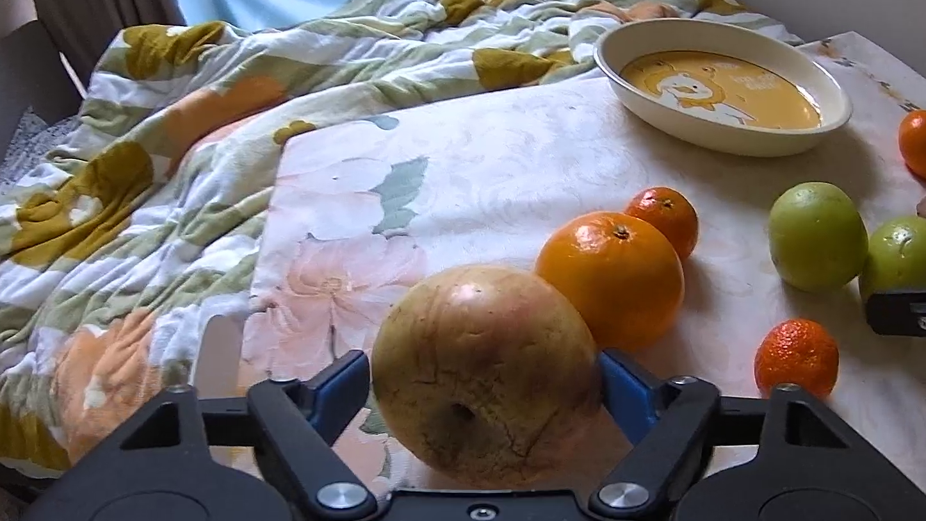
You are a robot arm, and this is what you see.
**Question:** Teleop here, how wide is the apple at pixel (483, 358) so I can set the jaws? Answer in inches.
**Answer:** About 2.4 in, judging by the image.

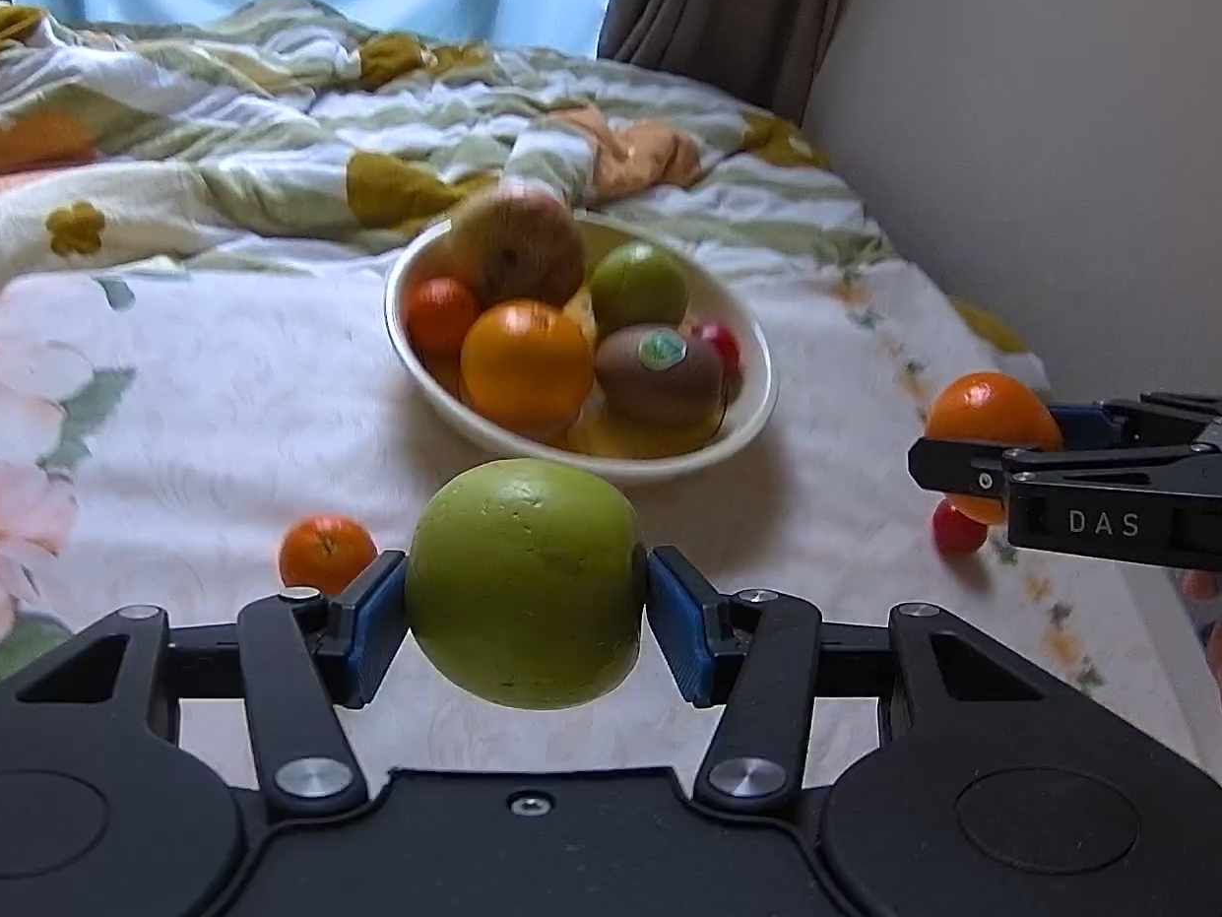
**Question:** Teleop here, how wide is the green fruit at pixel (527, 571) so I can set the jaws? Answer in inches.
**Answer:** About 1.7 in, judging by the image.

